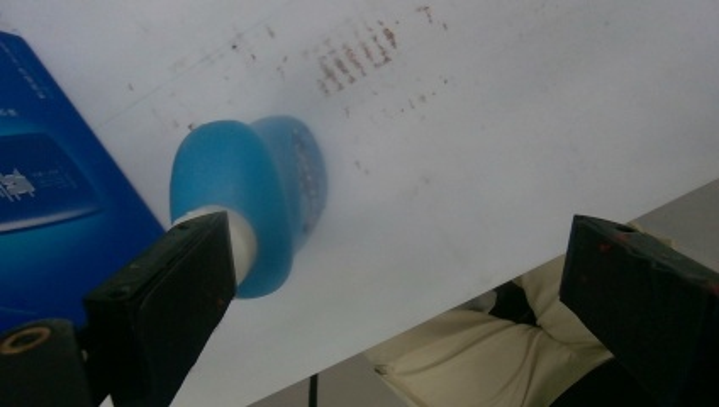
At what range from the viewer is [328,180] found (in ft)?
1.044

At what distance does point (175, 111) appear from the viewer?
0.303 meters

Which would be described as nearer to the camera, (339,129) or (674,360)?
(674,360)

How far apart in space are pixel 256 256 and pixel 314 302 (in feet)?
0.674

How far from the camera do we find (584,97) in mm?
305

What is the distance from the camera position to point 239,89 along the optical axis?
0.300 meters

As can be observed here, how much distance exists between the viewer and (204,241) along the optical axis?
3.37 inches

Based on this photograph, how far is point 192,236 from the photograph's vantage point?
8.4 centimetres

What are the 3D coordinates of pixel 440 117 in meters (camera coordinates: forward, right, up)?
(0.307, 0.067, 0.072)

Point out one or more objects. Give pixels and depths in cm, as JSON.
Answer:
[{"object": "blue box", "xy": [50, 204], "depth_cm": 23.7}, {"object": "blue bottle", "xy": [253, 199], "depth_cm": 15.4}]

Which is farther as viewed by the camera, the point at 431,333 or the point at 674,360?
the point at 431,333

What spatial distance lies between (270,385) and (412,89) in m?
0.314

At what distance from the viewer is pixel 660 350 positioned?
6.9 cm

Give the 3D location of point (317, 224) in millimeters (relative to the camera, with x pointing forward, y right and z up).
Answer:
(327, -37, -18)

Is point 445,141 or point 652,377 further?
point 445,141

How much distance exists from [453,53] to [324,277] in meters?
0.222

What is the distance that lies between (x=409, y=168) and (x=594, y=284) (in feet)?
0.779

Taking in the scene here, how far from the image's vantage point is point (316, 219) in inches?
12.80
